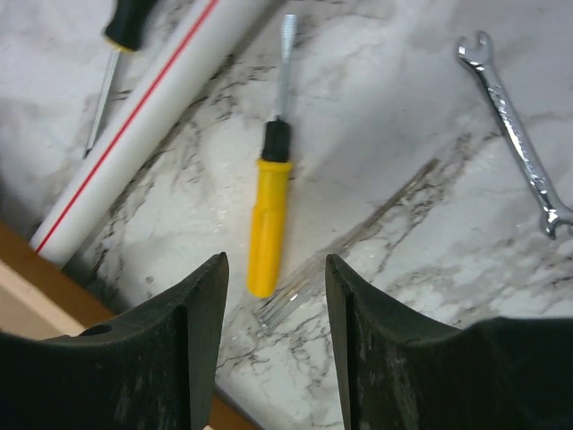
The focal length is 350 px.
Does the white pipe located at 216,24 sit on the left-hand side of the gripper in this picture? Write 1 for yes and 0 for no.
1
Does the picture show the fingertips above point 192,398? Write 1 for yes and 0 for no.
1
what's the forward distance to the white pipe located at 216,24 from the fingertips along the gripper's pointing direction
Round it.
8 cm
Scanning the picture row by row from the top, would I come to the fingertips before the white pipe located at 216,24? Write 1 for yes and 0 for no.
0
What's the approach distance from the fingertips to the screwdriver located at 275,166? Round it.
5 cm
